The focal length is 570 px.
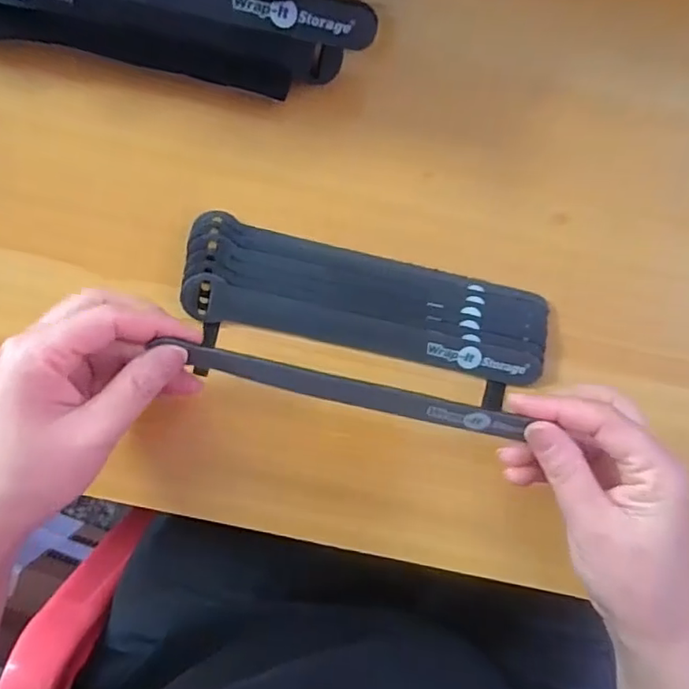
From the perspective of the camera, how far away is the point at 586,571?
26.4 centimetres

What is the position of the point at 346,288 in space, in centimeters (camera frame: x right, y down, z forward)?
(0.1, -3.1, 32.2)

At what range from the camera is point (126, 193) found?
0.338 metres

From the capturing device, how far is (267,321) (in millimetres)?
324

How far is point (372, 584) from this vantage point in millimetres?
378

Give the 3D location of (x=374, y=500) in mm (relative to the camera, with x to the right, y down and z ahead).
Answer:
(17, 89, 331)

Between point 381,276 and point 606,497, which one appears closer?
point 606,497

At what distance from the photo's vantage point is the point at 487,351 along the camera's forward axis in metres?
0.317

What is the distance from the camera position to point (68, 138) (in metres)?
0.330

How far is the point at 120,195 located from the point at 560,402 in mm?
269

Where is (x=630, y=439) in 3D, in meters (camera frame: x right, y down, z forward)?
(0.128, 0.042, 0.255)

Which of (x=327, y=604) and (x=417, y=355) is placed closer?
(x=417, y=355)

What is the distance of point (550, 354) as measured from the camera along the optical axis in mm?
322

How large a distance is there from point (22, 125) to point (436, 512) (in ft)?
1.049

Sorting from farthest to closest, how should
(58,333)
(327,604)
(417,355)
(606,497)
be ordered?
(327,604) > (417,355) > (606,497) > (58,333)

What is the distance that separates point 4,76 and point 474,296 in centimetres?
29.1

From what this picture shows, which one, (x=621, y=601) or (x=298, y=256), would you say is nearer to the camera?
(x=621, y=601)

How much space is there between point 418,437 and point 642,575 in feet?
0.413

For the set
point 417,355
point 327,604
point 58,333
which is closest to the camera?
point 58,333

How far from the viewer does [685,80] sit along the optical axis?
1.093ft

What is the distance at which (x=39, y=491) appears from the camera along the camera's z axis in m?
0.240

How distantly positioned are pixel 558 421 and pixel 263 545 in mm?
220

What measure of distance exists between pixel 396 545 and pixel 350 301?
141 millimetres
